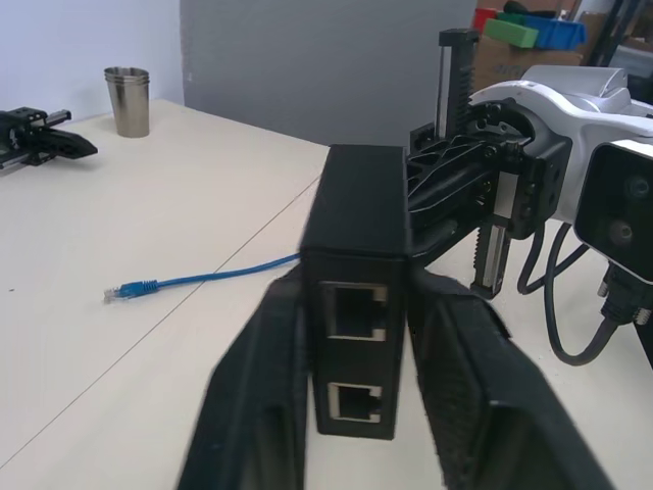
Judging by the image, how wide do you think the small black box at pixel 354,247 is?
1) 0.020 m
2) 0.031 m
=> 1)
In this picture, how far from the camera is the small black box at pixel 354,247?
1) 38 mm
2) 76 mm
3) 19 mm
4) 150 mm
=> 2)
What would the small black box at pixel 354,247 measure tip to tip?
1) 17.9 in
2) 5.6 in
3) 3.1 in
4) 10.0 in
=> 3)
